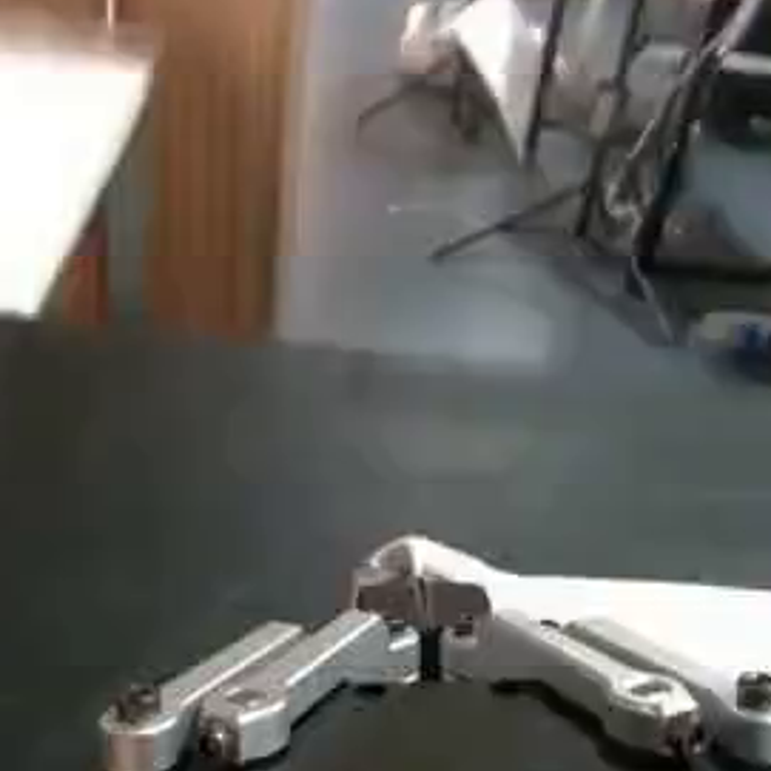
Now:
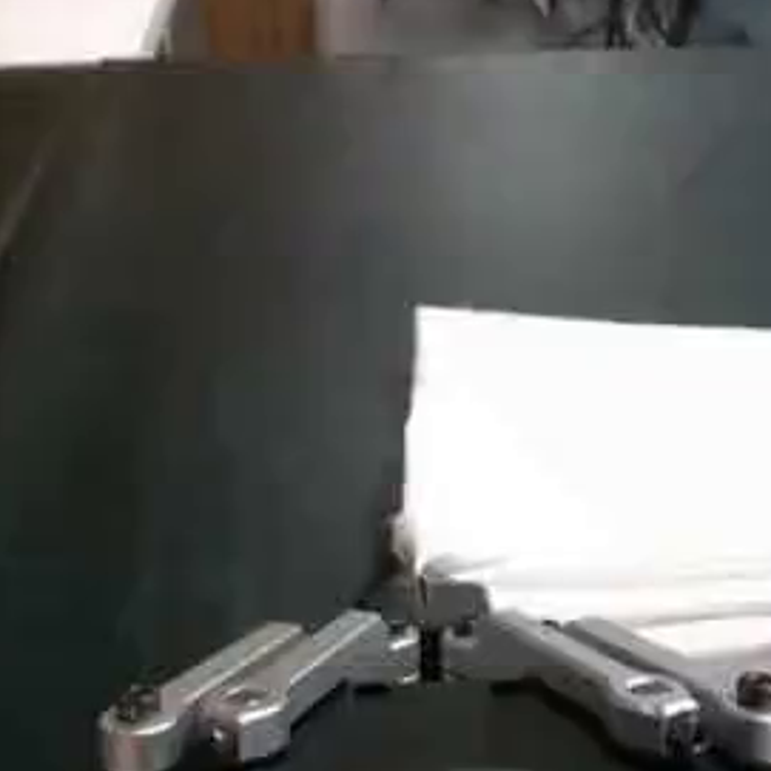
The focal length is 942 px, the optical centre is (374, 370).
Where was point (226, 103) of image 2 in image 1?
[125, 421]
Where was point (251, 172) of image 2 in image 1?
[134, 585]
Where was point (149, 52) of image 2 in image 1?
[48, 285]
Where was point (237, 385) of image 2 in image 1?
out of view
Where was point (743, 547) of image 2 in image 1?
out of view
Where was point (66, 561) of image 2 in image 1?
out of view
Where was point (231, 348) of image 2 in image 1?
out of view
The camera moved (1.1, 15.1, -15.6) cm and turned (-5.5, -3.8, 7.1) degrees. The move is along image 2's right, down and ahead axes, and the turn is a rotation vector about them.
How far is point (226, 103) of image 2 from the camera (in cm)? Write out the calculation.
Same point in image 1: (125, 421)
Lens distortion: small
Corrected for the turn = (125, 421) rotated by (5.5, 3.8, -7.1) degrees = (194, 357)
Disparity in y = 357 − 103 = 254 px
Pixels from centre = 357 − 370 = -13 px
Depth = (focal length × move down − pixels from centre × move ahead) ÷ disparity = (942 × 15.1 − (-13) × (-15.6)) ÷ 254 = (14224.2 − 202.8) ÷ 254 = 14021.4 ÷ 254 = 55.2 cm
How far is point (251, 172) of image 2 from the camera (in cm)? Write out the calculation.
Same point in image 1: (134, 585)
Lens distortion: small
Corrected for the turn = (134, 585) rotated by (5.5, 3.8, -7.1) degrees = (225, 513)
Disparity in y = 513 − 172 = 341 px
Pixels from centre = 513 − 370 = 143 px
Depth = (focal length × move down − pixels from centre × move ahead) ÷ disparity = (942 × 15.1 − 143 × (-15.6)) ÷ 341 = (14224.2 − (-2230.8)) ÷ 341 = 16455 ÷ 341 = 48.3 cm
